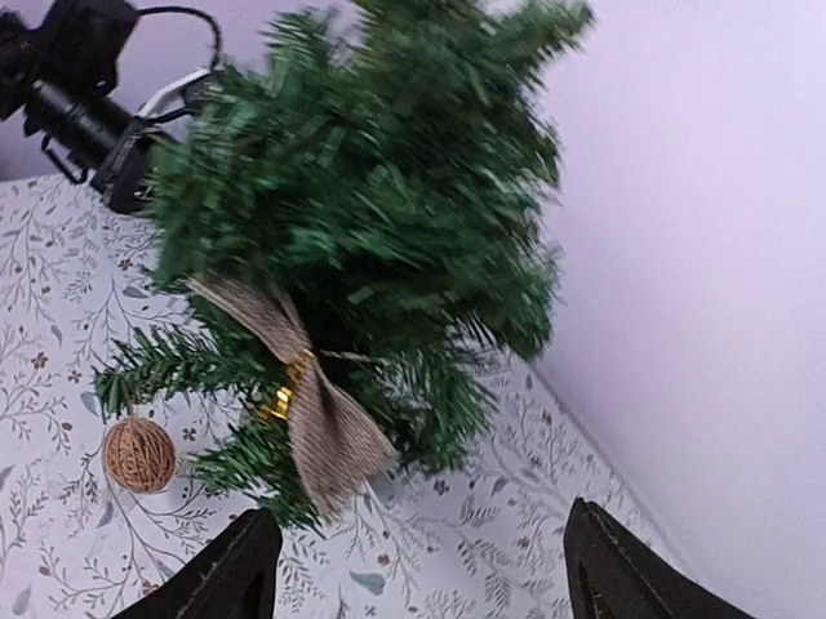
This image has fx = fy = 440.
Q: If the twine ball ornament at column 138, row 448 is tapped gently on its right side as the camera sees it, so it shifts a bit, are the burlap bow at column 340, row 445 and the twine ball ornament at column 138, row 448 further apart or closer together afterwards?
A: further apart
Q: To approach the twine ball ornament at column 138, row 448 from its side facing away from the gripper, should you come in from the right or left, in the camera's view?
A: left
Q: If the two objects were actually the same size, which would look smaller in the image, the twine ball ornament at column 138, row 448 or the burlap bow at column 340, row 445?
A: the twine ball ornament
